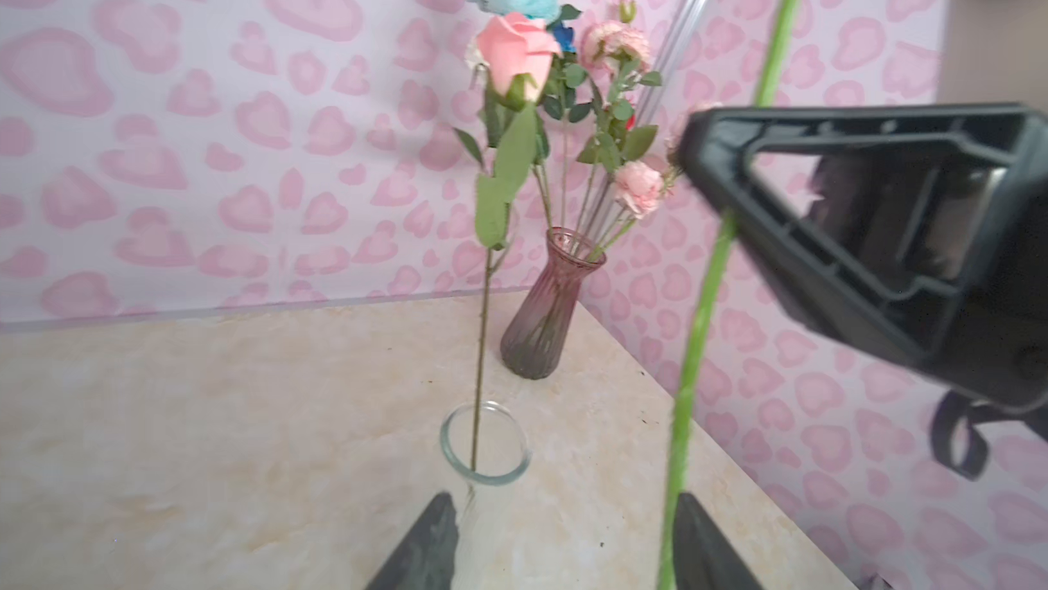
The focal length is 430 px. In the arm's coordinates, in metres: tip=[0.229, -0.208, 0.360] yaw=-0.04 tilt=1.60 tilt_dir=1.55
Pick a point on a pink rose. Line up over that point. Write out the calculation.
Pink rose: pixel (514, 41)
Where the gripper would land: below the image
Gap right in the image ≈ -0.064 m
Gap up in the image ≈ 0.266 m
Image right, in the arm's axes = (cos(yaw), sin(yaw)) = (cos(-0.04), sin(-0.04)) = (0.999, -0.040)
Image up, in the arm's axes = (-sin(yaw), cos(yaw)) = (0.040, 0.999)
Move = gap right · image right + gap up · image up = -0.064 · (0.999, -0.040) + 0.266 · (0.040, 0.999) = (-0.053, 0.268) m
Goal = tip + move = (0.229, -0.208) + (-0.053, 0.268) = (0.176, 0.060) m
Distance to move = √((-0.053)² + 0.268²) = 0.273 m
Lined up already (within 0.02 m)? 0.273 ≥ 0.02, so no
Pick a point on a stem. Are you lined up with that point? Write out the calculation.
Stem: pixel (489, 250)
Where the gripper would land: below the image
Gap right in the image ≈ -0.033 m
Gap up in the image ≈ 0.214 m
Image right, in the arm's axes = (cos(yaw), sin(yaw)) = (cos(-0.04), sin(-0.04)) = (0.999, -0.040)
Image up, in the arm's axes = (-sin(yaw), cos(yaw)) = (0.040, 0.999)
Move = gap right · image right + gap up · image up = -0.033 · (0.999, -0.040) + 0.214 · (0.040, 0.999) = (-0.024, 0.215) m
Goal = tip + move = (0.229, -0.208) + (-0.024, 0.215) = (0.205, 0.007) m
Distance to move = √((-0.024)² + 0.215²) = 0.216 m
Lined up (within 0.02 m)? 0.216 ≥ 0.02, so no
